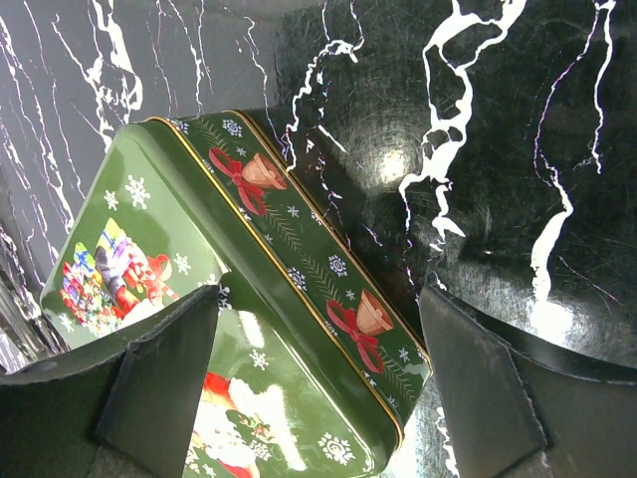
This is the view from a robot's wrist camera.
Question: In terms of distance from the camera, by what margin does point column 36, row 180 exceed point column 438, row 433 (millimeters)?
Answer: 141 mm

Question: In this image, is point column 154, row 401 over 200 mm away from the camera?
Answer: no

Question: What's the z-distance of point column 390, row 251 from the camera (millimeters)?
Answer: 177 mm

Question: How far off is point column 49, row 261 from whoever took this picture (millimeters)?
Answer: 387 mm

